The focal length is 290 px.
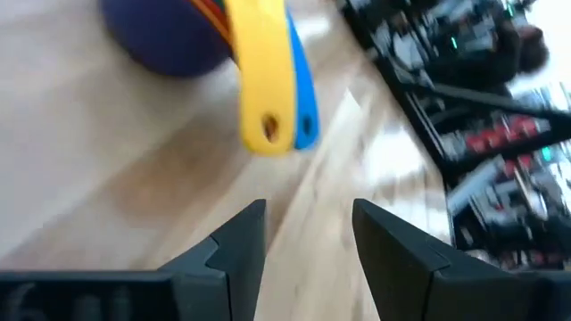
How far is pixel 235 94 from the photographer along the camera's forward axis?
207 mm

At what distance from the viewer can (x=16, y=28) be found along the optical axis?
0.382ft

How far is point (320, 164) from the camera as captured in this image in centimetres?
25.9

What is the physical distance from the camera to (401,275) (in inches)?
2.82

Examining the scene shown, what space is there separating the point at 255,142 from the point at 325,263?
134mm

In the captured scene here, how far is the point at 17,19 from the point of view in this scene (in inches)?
4.66

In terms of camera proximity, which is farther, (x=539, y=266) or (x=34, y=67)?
(x=539, y=266)

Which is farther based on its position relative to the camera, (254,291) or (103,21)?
(103,21)

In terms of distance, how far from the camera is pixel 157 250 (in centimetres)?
12.6

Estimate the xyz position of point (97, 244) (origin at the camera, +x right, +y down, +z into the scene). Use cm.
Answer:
(-7.3, 3.1, 11.0)

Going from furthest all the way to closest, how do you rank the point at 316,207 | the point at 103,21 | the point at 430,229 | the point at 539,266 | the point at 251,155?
the point at 539,266 > the point at 430,229 > the point at 316,207 > the point at 251,155 > the point at 103,21

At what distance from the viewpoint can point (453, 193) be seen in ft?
1.887

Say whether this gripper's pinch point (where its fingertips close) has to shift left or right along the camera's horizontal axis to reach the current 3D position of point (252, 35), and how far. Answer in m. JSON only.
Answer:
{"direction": "left", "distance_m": 0.024}

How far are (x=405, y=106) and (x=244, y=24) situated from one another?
1.749 feet

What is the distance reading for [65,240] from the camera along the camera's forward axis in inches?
4.05

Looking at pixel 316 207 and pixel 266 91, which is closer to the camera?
pixel 266 91

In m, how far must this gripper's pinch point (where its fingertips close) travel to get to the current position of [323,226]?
0.123

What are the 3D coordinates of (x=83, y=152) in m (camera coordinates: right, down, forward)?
(-0.084, -0.004, 0.118)

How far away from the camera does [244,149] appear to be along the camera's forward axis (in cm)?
19.2

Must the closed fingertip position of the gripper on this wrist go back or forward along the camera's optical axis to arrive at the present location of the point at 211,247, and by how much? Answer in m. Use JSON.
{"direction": "back", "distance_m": 0.042}

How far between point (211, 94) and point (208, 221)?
3.33 inches

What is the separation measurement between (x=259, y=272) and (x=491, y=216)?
31.77 inches

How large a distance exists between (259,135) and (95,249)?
7.6cm

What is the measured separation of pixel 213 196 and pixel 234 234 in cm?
8.8

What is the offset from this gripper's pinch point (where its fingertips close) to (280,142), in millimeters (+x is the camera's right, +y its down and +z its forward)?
(-13, -28, 9)

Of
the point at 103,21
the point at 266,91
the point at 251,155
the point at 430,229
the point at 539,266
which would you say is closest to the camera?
the point at 266,91

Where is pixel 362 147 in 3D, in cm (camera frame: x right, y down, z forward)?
(9.1, -1.9, 35.0)
